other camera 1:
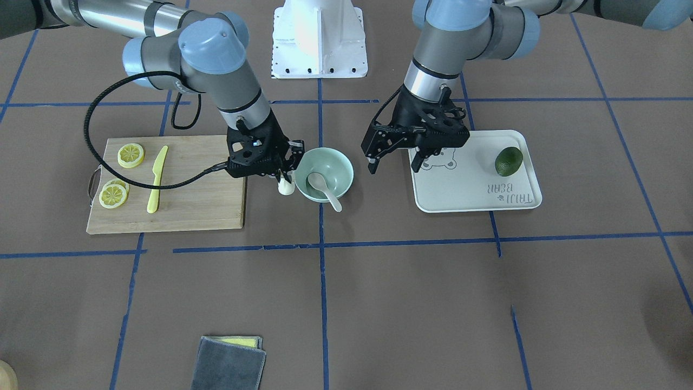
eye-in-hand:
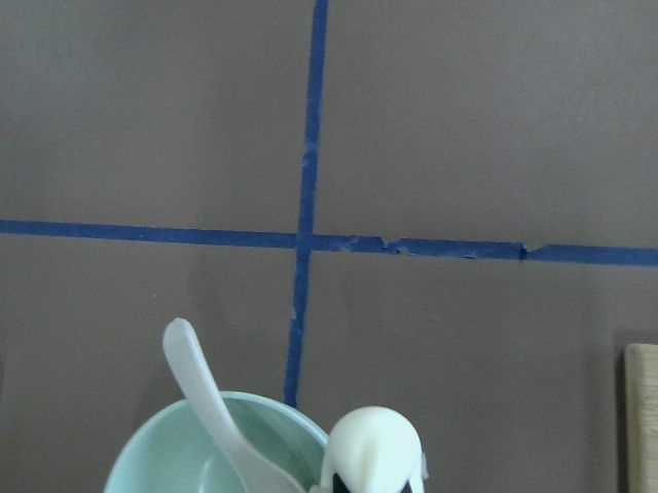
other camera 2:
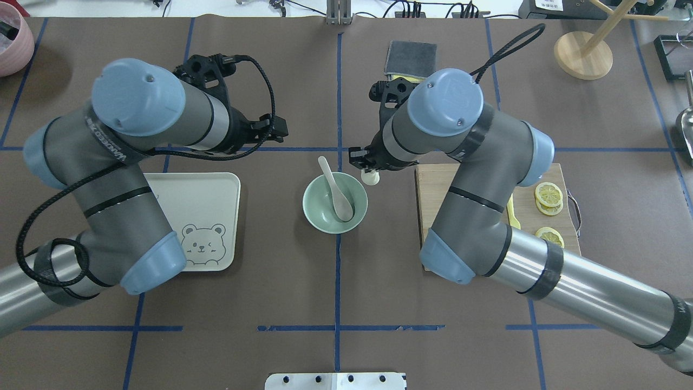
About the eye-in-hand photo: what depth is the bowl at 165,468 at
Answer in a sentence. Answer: The camera depth at the bowl at 165,468 is 10.0 inches.
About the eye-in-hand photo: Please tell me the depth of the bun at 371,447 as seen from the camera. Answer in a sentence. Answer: The depth of the bun at 371,447 is 6.1 inches.
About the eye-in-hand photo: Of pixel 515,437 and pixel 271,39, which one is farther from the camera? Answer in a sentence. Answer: Between pixel 271,39 and pixel 515,437, the one lying at greater depth is pixel 271,39.
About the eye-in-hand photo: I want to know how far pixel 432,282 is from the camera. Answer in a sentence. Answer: Looking through the camera, pixel 432,282 is about 10.8 inches away.
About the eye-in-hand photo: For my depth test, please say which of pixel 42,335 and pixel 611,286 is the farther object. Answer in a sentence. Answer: From the camera's viewpoint, the farther of pixel 42,335 and pixel 611,286 is pixel 42,335.
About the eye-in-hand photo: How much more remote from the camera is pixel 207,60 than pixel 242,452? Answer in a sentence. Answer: The front-to-back separation from pixel 242,452 back to pixel 207,60 is 3.5 inches.
